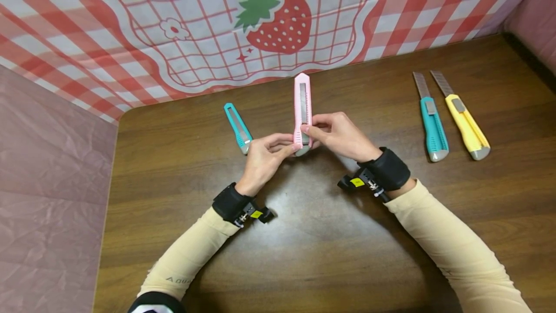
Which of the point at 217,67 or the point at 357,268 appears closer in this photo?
the point at 357,268

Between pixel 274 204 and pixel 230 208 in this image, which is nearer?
pixel 230 208

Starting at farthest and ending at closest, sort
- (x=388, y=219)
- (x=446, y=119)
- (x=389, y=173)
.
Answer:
(x=446, y=119)
(x=388, y=219)
(x=389, y=173)

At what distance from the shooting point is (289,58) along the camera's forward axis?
482 millimetres

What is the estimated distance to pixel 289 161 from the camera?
1.500 feet

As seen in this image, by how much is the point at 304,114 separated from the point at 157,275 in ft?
1.229

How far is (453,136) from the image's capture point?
1.398ft

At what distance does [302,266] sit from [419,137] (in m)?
0.366

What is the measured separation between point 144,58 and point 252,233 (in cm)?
45.2

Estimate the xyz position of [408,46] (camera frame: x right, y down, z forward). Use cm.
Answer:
(31.5, -28.3, 49.2)

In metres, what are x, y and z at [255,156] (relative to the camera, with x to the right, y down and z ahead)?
(-0.031, 0.002, 0.364)

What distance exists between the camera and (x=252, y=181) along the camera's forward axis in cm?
35.0

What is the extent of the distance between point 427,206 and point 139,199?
1.800 feet

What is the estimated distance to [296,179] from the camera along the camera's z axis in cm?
44.4

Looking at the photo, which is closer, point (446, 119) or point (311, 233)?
point (311, 233)

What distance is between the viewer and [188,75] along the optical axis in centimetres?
49.3

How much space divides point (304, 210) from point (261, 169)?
0.139 metres

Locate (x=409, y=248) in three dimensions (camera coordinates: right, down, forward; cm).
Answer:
(24.0, 18.0, 37.2)

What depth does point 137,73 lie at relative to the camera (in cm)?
46.2

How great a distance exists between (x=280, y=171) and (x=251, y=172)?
0.369 feet

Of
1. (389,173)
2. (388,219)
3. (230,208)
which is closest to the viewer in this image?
(389,173)

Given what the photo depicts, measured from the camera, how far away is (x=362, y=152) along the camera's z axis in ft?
1.027

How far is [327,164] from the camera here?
444 millimetres
